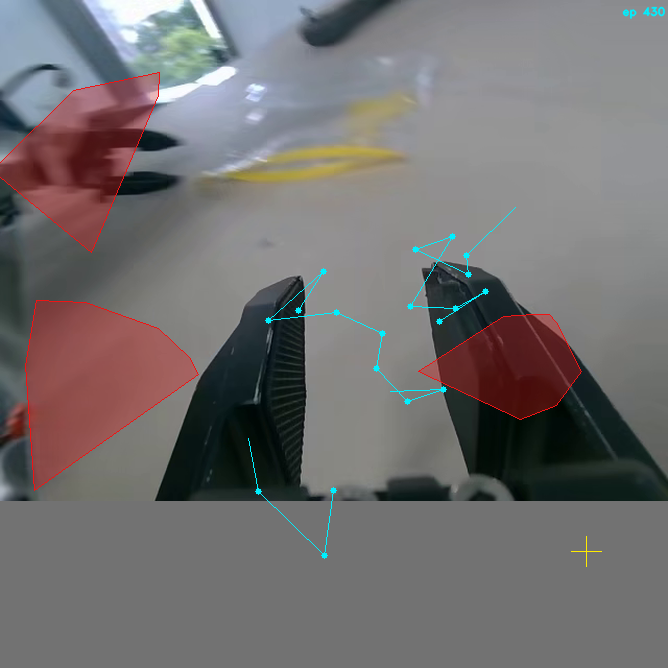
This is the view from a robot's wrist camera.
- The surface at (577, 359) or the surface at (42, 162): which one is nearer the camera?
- That's the surface at (577, 359).
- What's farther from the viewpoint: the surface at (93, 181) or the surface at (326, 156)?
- The surface at (93, 181) is the farther one.
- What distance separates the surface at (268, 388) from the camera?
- Somewhere near 63mm.
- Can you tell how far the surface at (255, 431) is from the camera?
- I'd say 62mm.
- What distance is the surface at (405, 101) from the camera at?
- Somewhere near 308mm.
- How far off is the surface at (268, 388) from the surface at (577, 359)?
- The distance is about 47mm.
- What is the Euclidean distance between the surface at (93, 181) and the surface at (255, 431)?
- Just about 427mm.
